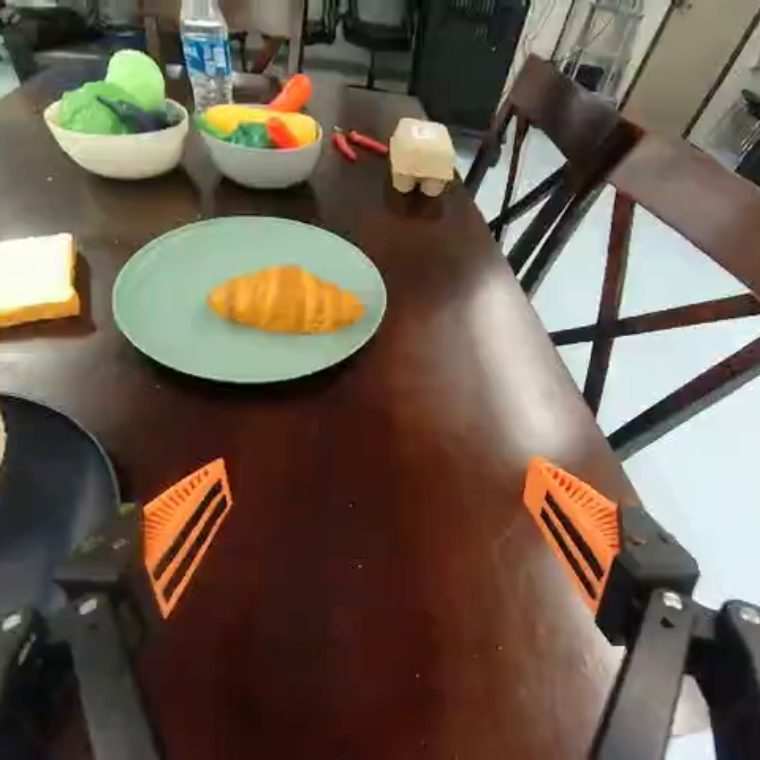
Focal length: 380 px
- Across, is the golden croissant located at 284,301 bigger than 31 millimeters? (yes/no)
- yes
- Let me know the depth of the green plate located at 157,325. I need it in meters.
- 0.334 meters
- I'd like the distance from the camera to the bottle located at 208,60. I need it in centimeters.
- 47.3 centimeters
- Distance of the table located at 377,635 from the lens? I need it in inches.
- 8.7 inches
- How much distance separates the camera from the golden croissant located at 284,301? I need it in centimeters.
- 33.9 centimeters
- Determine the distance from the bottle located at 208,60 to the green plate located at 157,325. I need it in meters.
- 0.390 meters
